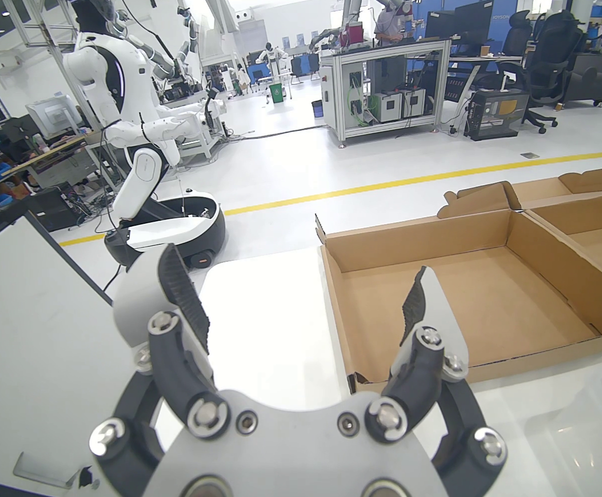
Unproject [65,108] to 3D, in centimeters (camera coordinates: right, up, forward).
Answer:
(-359.4, 213.9, 333.1)

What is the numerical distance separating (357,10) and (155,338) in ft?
11.976

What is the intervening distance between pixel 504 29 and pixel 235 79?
5.428 metres

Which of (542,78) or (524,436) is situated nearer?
(524,436)

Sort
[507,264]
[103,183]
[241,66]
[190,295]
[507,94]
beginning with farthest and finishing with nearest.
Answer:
[241,66]
[103,183]
[507,94]
[507,264]
[190,295]

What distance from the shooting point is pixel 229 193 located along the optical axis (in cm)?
247.5

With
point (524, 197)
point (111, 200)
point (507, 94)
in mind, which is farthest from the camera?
point (111, 200)

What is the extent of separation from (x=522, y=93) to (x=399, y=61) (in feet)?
4.676

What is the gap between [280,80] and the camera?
5469 mm

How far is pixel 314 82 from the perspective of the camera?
18.474ft

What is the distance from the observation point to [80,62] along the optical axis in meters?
0.877

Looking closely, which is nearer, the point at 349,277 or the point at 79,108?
the point at 349,277

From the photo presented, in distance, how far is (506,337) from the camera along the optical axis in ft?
0.923

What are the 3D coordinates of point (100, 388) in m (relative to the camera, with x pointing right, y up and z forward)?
(-0.406, -0.281, 0.438)

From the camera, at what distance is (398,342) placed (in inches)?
11.99

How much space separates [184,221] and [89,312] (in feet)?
3.608

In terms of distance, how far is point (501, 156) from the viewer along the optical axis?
7.171 feet

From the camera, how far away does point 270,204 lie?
215.1cm

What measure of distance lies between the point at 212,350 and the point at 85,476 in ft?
1.051

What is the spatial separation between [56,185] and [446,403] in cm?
380.1

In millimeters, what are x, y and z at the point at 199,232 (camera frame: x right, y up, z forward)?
(-629, 96, 1458)

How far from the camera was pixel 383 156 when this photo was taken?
2546 mm

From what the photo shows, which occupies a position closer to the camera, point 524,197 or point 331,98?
point 524,197
